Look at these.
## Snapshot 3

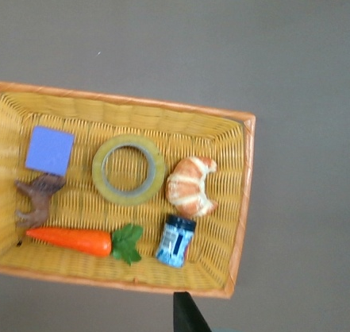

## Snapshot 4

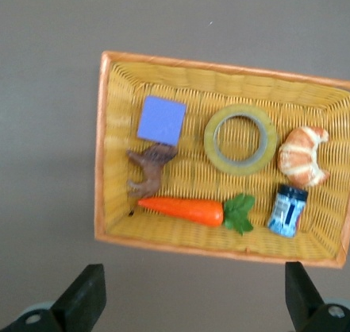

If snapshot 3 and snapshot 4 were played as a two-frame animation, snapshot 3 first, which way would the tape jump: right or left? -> right
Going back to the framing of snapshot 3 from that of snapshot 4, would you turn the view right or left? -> right
